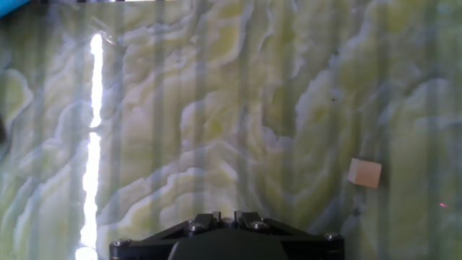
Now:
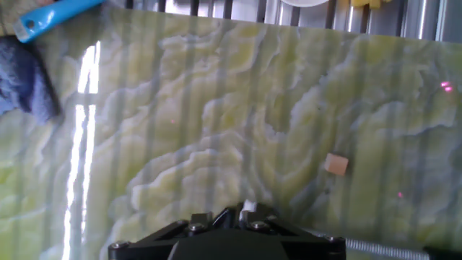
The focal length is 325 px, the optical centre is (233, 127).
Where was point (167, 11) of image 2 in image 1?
[126, 1]
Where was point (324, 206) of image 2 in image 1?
[354, 233]
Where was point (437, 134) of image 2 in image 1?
out of view
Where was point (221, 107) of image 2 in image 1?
[204, 112]
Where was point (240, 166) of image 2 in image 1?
[235, 187]
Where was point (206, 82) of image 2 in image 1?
[181, 81]
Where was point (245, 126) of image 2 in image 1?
[236, 133]
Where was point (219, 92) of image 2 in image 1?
[199, 92]
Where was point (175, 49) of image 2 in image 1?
[140, 44]
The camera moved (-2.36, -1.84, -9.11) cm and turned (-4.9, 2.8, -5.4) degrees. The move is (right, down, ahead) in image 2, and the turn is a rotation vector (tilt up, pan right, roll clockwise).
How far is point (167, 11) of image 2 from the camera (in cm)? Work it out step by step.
Match in image 1: (126, 1)
Lens distortion: small
Without the rotation = (126, 1) rotated by (4.9, -2.8, 5.4) degrees = (118, -46)
Parallax in y = -46 - 11 = -57 px
Pixels from centre = -46 - 127 = -173 px
Depth = (focal length * move down - pixels from centre * move ahead) / parallax = (325 * (-1.84) - (-173) * (-9.11)) / (-57) = (-598 - 1576.03) / (-57) = -2174.03 / (-57) = 38.1 cm
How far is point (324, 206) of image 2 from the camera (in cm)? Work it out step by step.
Match in image 1: (354, 233)
Lens distortion: small
Without the rotation = (354, 233) rotated by (4.9, -2.8, 5.4) degrees = (325, 211)
Parallax in y = 211 - 206 = 5 px, too small to triangulate
Depth by eye ≈ 36.6 cm
